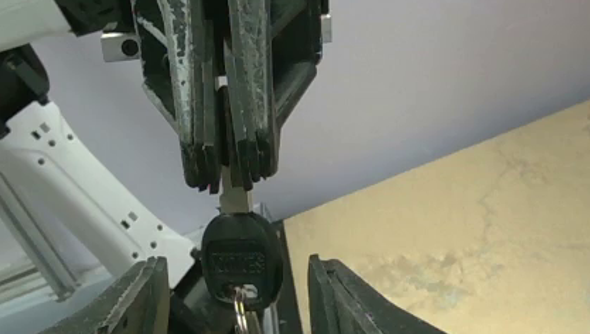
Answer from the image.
Of the surface at column 396, row 272 and the surface at column 204, row 306, which one is farther from the camera?
The surface at column 396, row 272.

Of the surface at column 384, row 314 and the surface at column 327, row 48, which one is farther from the camera?
The surface at column 327, row 48.

Of the surface at column 118, row 269 and the surface at column 418, row 128, which one is farther from the camera?
The surface at column 418, row 128.

From the camera, how far is the surface at column 19, row 64?
0.475 m.

